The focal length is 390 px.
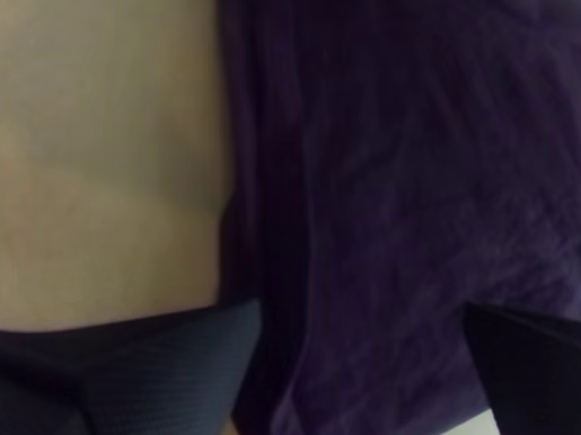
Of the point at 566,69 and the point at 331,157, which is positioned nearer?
the point at 331,157

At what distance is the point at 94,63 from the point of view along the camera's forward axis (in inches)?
5.48

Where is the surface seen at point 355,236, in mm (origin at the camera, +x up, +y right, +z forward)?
(-8, 28, 164)

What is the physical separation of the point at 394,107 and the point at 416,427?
15.3 centimetres

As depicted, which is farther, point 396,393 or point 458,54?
point 458,54

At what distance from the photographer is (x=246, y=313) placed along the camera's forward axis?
102mm

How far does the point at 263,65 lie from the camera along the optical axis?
15.8 cm

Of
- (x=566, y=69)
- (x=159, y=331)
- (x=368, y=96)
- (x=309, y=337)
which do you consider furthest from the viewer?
(x=566, y=69)

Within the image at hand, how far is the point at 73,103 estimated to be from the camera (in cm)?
13.6

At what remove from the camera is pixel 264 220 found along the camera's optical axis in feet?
0.51

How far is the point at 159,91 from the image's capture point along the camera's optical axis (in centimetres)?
14.7

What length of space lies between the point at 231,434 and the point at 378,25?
0.20 m

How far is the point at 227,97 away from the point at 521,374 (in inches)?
5.63

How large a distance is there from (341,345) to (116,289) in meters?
0.09

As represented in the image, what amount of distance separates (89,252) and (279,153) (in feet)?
0.28

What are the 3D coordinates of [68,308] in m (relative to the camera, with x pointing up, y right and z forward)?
(-0.034, -0.086, 0.128)

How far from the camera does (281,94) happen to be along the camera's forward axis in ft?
0.52

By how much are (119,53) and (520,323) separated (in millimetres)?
169

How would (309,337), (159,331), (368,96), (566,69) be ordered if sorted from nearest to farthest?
(159,331) → (309,337) → (368,96) → (566,69)

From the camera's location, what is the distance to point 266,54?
0.16 meters

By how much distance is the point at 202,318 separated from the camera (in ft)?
0.27

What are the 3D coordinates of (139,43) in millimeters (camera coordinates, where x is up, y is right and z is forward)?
(72, -67, 146)

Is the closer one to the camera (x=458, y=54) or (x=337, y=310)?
(x=337, y=310)
